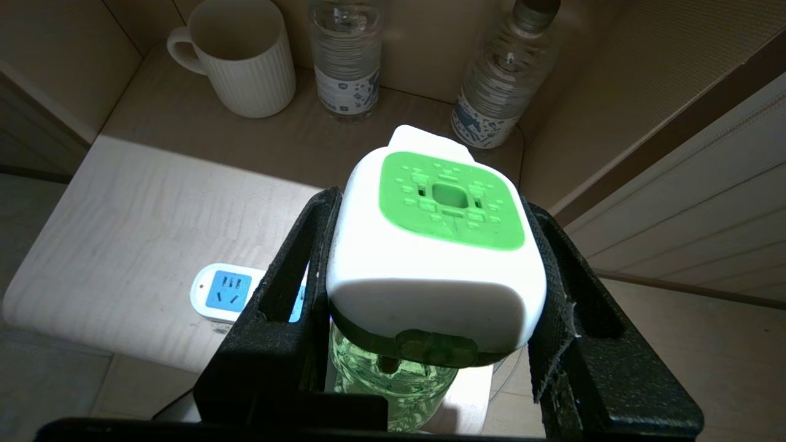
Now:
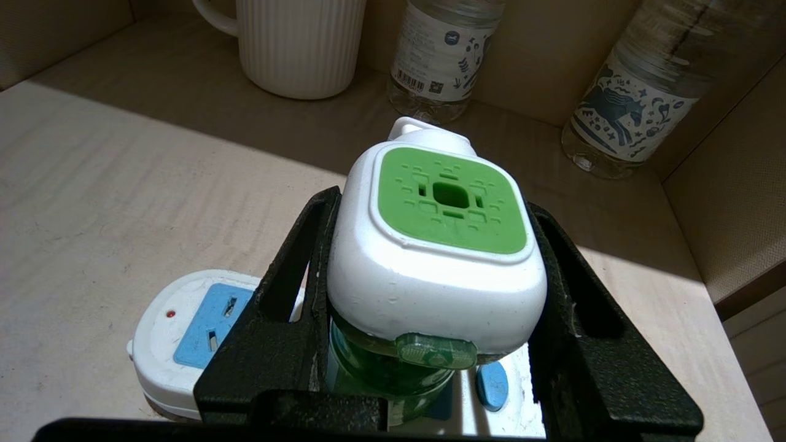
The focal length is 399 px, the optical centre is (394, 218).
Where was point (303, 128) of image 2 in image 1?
[262, 145]
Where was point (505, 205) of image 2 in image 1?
on the gripper
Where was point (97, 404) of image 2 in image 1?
[184, 316]
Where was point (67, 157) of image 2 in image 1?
[137, 189]
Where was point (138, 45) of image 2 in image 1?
[151, 83]
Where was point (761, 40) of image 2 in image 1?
[562, 72]
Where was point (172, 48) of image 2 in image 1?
[172, 82]
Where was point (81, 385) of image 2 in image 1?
[176, 308]
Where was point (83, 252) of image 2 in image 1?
[160, 247]
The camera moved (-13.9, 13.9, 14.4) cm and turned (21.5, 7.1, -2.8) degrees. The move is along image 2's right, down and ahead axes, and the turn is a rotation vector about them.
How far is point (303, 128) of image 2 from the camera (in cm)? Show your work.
Same point in image 1: (262, 145)
Lens distortion: small
Without the rotation = (262, 145) rotated by (-21.5, -7.1, 2.8) degrees = (204, 289)
Parallax in y = 289 - 128 = 161 px
Pixels from centre = 289 - 218 = 71 px
Depth = (focal length * move down - pixels from centre * move ahead) / parallax = (399 * 13.9 - 71 * 14.4) / 161 = (5546.1 - 1022.4) / 161 = 4523.7 / 161 = 28.1 cm
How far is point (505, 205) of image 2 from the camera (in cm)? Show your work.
Same point in image 1: it moves with the camera, so can't triangulate
Depth by eye ≈ 8.9 cm
